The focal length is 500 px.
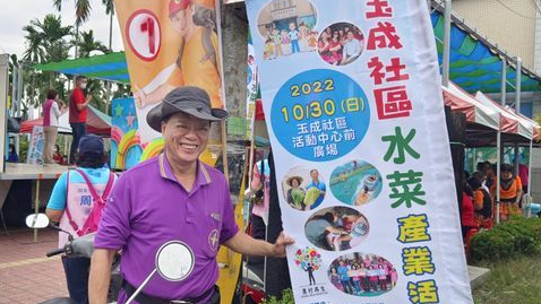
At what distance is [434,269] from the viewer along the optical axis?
2.18 metres

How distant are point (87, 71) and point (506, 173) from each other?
10.2 metres

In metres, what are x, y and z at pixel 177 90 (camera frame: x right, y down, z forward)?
(-0.39, -0.26, 2.08)

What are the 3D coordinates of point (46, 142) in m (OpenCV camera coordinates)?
(-4.76, -0.19, 10.46)

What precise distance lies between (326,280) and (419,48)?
1.14 meters

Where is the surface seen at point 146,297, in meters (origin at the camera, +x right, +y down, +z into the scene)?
(-0.50, 0.59, 1.99)

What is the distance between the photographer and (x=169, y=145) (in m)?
2.10

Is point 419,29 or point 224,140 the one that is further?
point 224,140

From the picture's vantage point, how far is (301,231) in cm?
244

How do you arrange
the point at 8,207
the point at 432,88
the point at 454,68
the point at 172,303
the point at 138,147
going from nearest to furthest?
the point at 172,303 → the point at 432,88 → the point at 138,147 → the point at 8,207 → the point at 454,68

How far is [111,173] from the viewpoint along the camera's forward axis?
387 centimetres

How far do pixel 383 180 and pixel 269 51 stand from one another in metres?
0.85

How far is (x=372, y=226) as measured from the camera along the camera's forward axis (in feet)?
7.50

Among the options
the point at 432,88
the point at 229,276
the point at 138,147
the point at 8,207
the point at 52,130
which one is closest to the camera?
the point at 432,88

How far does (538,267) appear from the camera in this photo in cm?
677

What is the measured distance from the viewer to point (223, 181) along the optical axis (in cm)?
232

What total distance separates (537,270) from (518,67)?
328 inches

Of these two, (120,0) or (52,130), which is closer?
(120,0)

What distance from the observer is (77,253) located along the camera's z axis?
2.88 meters

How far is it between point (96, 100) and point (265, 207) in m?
31.8

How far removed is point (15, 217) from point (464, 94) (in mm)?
8618

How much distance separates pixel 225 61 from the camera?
3.28 meters
